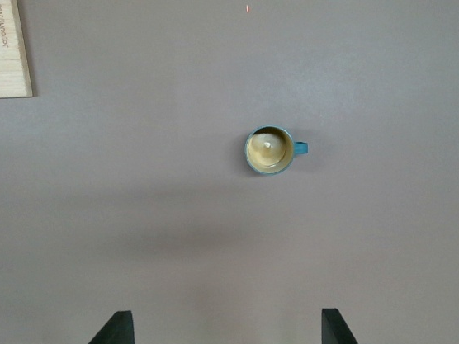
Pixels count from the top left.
[request] Quick check: width of the cup, in cm?
[reply] 9.2 cm
[request] Straight-line distance, the cup at pixel <272, 148> to the handle at pixel <300, 146>, in cm?
[reply] 5.6 cm
